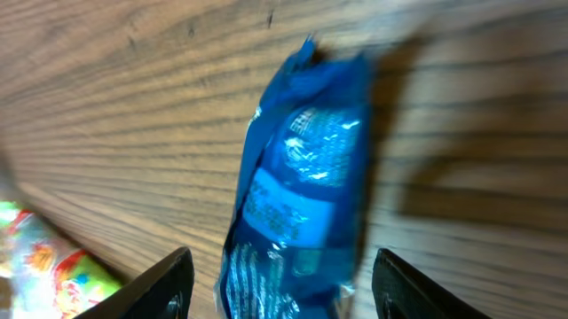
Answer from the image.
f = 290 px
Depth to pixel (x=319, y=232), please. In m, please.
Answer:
0.092 m.
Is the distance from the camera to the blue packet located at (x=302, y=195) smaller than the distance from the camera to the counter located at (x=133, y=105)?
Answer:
Yes.
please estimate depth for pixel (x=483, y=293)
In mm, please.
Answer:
103 mm.
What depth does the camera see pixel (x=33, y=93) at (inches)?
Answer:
8.1 in.
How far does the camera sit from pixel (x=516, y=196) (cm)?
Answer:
8.9 cm.
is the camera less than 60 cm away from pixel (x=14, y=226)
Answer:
Yes.
